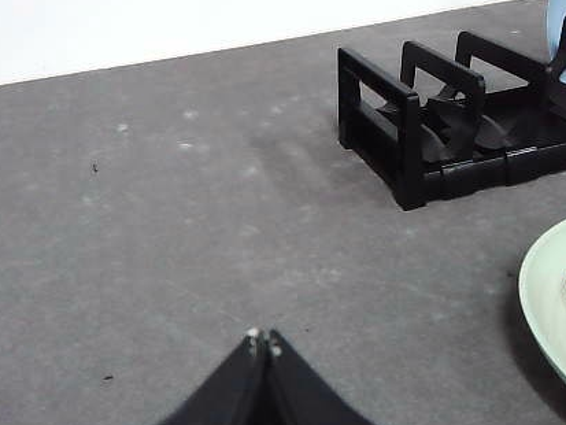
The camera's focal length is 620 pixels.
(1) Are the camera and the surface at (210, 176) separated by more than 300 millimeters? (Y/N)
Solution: Y
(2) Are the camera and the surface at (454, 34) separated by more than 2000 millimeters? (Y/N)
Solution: N
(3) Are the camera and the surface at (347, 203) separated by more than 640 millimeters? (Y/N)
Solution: N
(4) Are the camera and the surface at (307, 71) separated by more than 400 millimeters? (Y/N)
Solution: Y
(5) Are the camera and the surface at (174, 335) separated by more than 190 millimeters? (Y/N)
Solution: Y
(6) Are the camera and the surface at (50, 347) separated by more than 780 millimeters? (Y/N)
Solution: N
